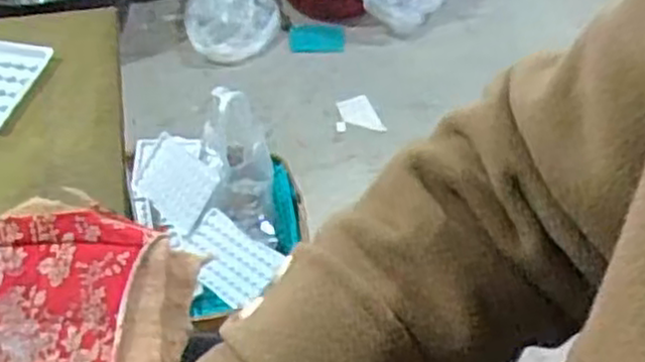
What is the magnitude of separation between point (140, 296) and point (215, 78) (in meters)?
1.308

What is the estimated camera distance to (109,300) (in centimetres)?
40.6

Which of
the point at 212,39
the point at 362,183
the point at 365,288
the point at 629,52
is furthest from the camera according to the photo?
the point at 212,39

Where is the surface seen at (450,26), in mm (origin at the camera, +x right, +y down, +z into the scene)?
(305, -368, 1851)

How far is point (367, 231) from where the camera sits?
1.065 feet

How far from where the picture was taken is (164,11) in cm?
185.1

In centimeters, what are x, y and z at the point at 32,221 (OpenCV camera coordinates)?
(-16.8, 2.3, 43.2)

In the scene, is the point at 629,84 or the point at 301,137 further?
the point at 301,137

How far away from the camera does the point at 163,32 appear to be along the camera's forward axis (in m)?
1.816

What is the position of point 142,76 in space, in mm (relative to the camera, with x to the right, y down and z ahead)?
(-391, -228, 1635)

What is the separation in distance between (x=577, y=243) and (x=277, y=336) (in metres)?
0.122

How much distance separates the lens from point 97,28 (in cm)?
60.9

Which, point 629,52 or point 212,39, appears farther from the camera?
point 212,39

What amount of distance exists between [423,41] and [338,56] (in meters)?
0.211

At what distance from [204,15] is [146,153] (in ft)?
2.574

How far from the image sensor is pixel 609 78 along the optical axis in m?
0.268

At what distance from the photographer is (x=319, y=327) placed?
285mm

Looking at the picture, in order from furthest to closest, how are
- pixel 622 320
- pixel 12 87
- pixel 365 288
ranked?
pixel 12 87 → pixel 365 288 → pixel 622 320

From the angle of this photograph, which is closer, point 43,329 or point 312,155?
point 43,329

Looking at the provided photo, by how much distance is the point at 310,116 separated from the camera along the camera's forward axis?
5.192 feet

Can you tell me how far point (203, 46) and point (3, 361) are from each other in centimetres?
136.9

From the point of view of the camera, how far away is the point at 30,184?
0.480 m

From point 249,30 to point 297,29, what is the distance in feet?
0.364
